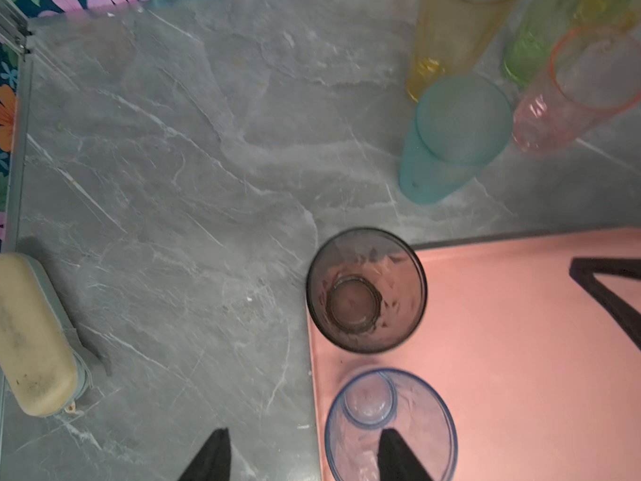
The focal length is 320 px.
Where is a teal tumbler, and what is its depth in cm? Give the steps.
Pixel: (461, 127)
Edges: (417, 106), (480, 170)
Size in the image = sqrt((480 - 417)^2 + (170 - 106)^2) = 90 px
Physical size ≈ 7.3 cm
Depth = focal length * physical size / size in the image = 320 * 7.3 / 90 = 26.0 cm
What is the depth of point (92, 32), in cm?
45.4
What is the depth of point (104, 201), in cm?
40.7
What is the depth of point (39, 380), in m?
0.327
